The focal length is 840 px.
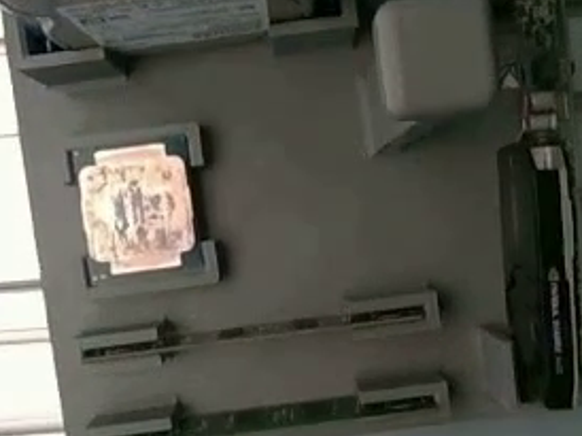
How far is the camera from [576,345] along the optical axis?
0.276m

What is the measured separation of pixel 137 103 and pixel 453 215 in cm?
13.8

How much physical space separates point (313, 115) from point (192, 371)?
0.117 metres

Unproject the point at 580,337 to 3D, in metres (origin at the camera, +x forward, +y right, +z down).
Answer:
(0.276, 0.097, 0.040)

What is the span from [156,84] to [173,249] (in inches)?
2.72

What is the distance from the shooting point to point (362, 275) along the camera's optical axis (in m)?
0.347

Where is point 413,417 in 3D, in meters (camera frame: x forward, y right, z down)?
(0.325, 0.048, 0.079)

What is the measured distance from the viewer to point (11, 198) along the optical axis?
356 millimetres

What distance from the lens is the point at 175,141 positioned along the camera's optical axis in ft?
1.106

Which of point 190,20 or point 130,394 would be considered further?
point 130,394

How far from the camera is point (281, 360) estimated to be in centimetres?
34.8

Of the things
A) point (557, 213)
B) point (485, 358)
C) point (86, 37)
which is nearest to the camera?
point (557, 213)

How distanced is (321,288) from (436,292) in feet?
0.161

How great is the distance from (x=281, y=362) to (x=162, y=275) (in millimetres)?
61

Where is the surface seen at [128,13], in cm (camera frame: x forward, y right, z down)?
(26.8, -5.1, -6.4)

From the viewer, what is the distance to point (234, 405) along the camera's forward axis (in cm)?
34.9

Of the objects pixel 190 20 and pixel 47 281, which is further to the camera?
pixel 47 281

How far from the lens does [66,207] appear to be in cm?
35.0

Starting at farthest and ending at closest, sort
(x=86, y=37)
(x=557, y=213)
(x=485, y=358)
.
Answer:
(x=485, y=358) > (x=86, y=37) > (x=557, y=213)

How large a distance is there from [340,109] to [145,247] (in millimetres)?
97

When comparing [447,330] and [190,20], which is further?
[447,330]

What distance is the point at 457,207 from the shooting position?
346 mm

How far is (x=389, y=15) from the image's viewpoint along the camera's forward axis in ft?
0.694
